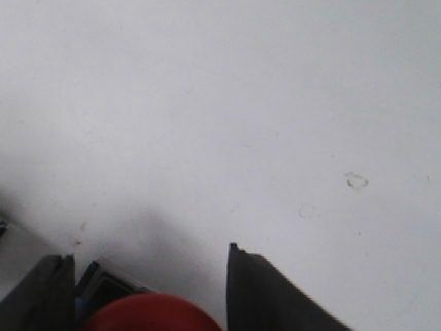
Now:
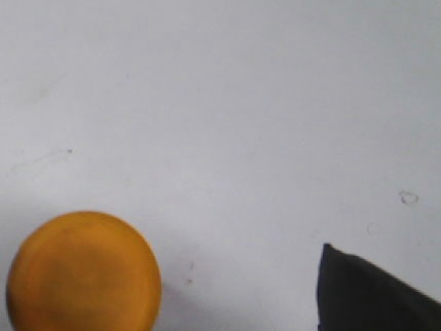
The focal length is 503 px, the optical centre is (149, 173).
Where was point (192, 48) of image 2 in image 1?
out of view
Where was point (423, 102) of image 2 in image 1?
[394, 70]
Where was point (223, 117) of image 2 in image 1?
[147, 61]
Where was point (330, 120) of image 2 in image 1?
[276, 79]
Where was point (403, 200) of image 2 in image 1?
[348, 182]
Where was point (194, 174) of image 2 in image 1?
[102, 123]
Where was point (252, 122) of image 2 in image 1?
[181, 71]
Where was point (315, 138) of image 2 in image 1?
[254, 97]
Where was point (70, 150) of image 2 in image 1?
out of view
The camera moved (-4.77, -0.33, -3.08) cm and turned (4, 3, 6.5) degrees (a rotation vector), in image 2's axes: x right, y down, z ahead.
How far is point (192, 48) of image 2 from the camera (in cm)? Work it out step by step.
Same point in image 1: out of view, so can't triangulate
Depth ≈ 22.6 cm
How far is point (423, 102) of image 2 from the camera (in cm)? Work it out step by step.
Same point in image 1: (394, 70)
Lens distortion: small
Without the rotation = (394, 70) rotated by (-4, -3, -6.5) degrees = (349, 83)
Parallax in x = 349 − 423 = -74 px
Pixels from centre = 349 − 149 = 200 px
Depth = (focal length × move right − pixels from centre × move ahead) / parallax = (503 × (-4.77) − 200 × (-3.08)) / (-74) = (-2399.31 − (-616)) / (-74) = -1783.31 / (-74) = 24.1 cm
